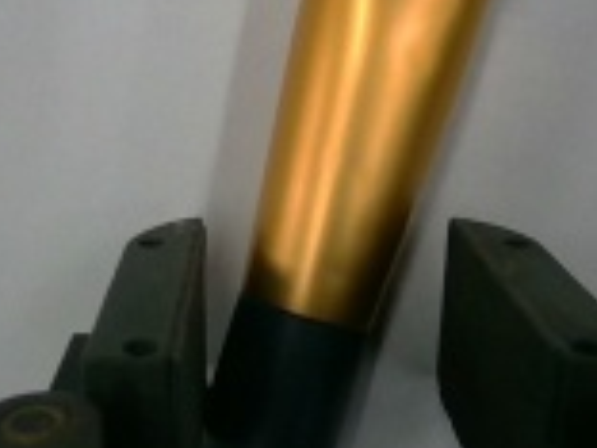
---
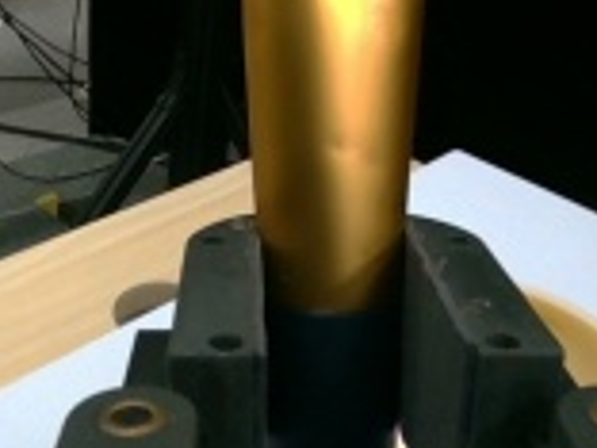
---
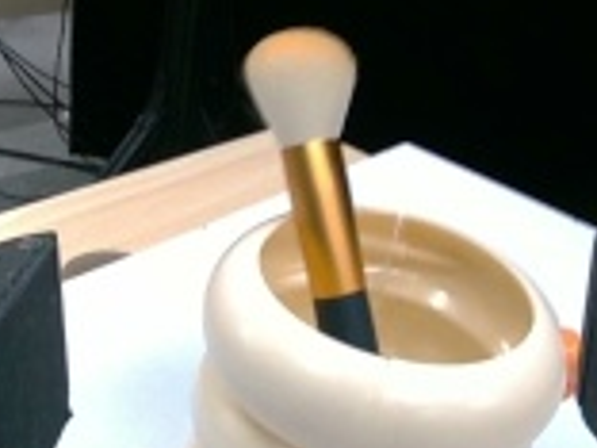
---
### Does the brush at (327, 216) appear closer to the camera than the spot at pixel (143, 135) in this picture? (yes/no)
Yes

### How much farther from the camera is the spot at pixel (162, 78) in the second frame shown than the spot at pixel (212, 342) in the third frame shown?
1.330 m

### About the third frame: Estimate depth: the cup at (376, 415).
0.200 m

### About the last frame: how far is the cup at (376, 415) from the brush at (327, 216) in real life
0.069 m

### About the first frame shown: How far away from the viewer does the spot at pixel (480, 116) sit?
0.115 m

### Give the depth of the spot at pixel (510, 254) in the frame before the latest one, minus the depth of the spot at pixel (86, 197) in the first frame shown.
0.350 m

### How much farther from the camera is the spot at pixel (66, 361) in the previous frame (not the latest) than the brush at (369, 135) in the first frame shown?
0.243 m

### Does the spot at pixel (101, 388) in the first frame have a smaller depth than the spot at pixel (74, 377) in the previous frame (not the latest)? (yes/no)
Yes

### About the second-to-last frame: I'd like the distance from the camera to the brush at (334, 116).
0.086 m

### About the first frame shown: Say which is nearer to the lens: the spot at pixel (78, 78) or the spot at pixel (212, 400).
The spot at pixel (212, 400)

